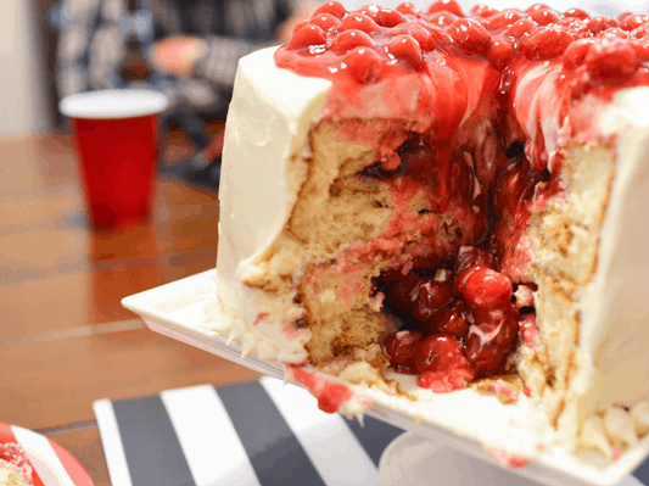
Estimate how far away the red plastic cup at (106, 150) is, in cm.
90.6
